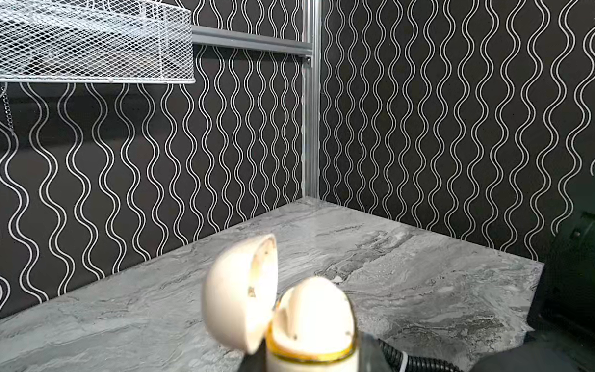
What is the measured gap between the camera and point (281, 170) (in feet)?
3.07

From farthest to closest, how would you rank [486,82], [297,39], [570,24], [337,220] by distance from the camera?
[297,39] > [337,220] > [486,82] > [570,24]

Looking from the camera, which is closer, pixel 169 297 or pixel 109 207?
pixel 169 297

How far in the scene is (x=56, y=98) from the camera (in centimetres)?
53.4

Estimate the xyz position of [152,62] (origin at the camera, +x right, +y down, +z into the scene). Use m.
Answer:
(-0.211, -0.171, 0.490)

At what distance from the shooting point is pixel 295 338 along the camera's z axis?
0.07m

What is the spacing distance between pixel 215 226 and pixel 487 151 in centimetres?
62.8

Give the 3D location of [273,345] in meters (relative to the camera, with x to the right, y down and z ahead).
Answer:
(-0.005, 0.033, 0.075)

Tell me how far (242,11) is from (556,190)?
0.75m

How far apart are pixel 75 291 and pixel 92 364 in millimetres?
180

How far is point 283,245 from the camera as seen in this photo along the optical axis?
0.69 metres

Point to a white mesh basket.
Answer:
[7, 26]

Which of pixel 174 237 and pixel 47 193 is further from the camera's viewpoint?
pixel 174 237

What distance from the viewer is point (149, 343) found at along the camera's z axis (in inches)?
17.59

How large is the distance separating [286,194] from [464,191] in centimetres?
47.5

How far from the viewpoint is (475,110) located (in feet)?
2.19

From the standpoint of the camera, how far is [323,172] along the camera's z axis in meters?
1.00

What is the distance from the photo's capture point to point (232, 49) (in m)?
0.75
